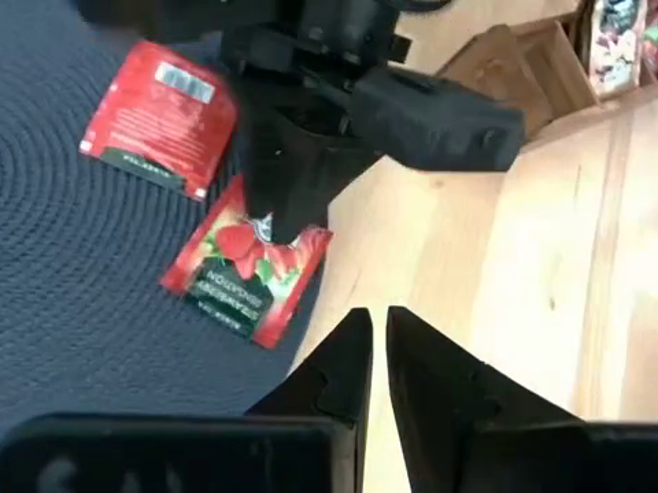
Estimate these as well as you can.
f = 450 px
How far from pixel (69, 137) is pixel (418, 392)?
A) 22 cm B) 45 cm C) 193 cm D) 94 cm
Answer:
A)
Which sits further from the lens, pixel (581, 193) or pixel (185, 271)?
A) pixel (581, 193) B) pixel (185, 271)
Answer:
A)
So which is further, pixel (88, 221) or pixel (418, 392)?
A) pixel (418, 392) B) pixel (88, 221)
Answer:
B)
From the camera, how far is pixel (82, 65)?
A) 35 cm B) 23 cm
Answer:
B)
What depth would a depth sensor at the camera report for pixel (252, 223)?
A) 6 cm B) 49 cm C) 24 cm D) 12 cm
Answer:
C)
From where this photo was taken, how far away is pixel (69, 137)?
A) 43 cm B) 22 cm
Answer:
B)
Give an estimate of the distance between pixel (581, 193) and pixel (252, 223).
A) 6 cm B) 27 cm C) 13 cm D) 57 cm
Answer:
B)
How far is pixel (185, 271) to pixel (88, 221)?
A) 20 cm B) 10 cm C) 3 cm D) 5 cm
Answer:
D)
